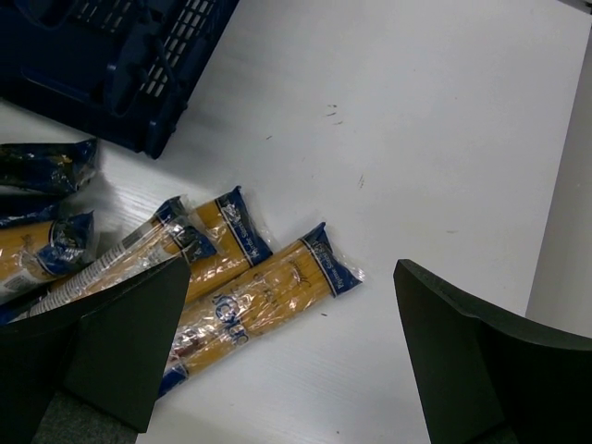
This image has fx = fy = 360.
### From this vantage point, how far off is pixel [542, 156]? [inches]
18.2

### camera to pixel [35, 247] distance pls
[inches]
12.3

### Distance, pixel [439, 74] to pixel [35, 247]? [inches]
19.1

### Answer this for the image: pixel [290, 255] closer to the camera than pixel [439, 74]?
Yes.

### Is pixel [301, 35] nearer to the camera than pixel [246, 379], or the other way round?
pixel [246, 379]

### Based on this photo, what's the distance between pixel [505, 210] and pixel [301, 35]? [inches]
13.1

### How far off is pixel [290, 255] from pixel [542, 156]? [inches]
13.9

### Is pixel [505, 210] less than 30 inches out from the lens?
Yes.

